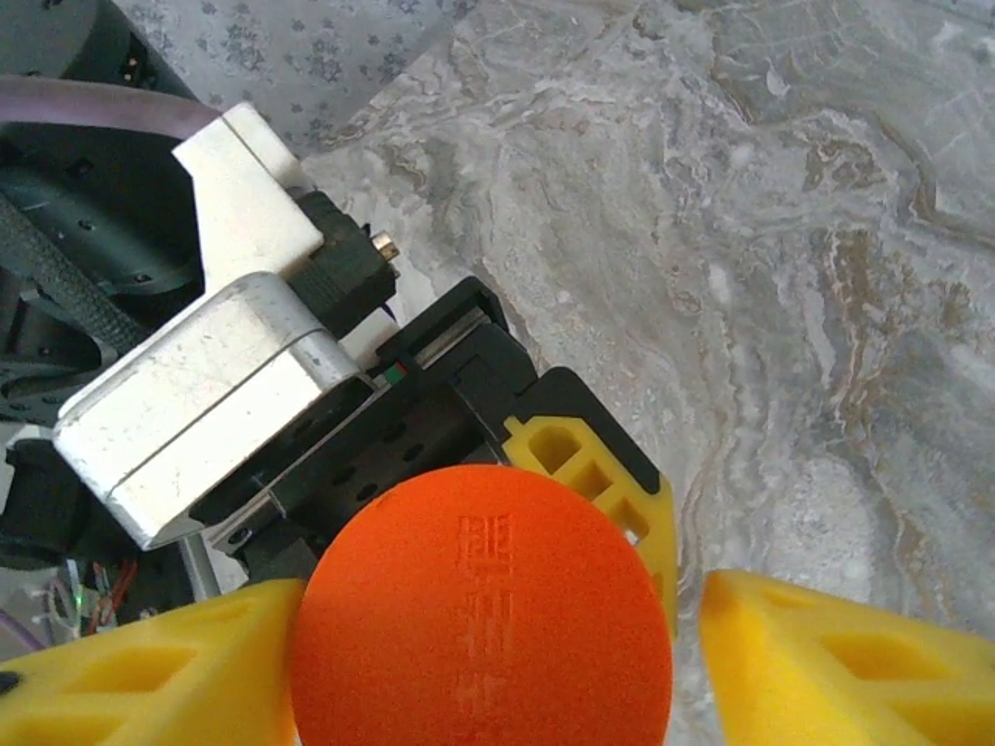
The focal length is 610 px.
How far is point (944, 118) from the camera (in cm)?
41.1
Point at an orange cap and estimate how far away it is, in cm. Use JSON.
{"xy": [478, 610], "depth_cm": 7.6}
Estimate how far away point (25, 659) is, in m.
0.068
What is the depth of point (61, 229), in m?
0.145
